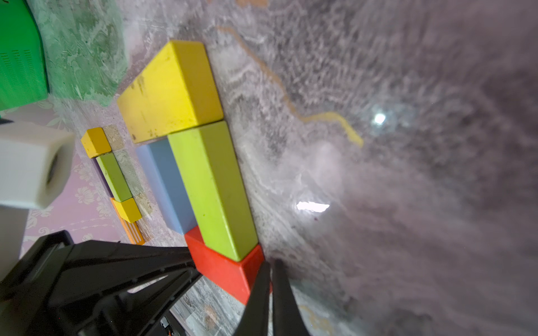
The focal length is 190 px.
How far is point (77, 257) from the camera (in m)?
0.114
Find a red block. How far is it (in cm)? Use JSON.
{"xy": [232, 274], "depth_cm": 9.7}
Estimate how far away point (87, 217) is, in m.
0.587
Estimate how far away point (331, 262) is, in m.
0.072
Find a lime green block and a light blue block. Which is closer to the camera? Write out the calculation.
Lime green block: at (202, 147), depth: about 7.5 cm
Light blue block: at (155, 156), depth: about 11.7 cm
Compare the depths: 7.5 < 11.7
Answer: lime green block
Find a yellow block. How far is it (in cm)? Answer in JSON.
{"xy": [169, 102], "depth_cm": 8.0}
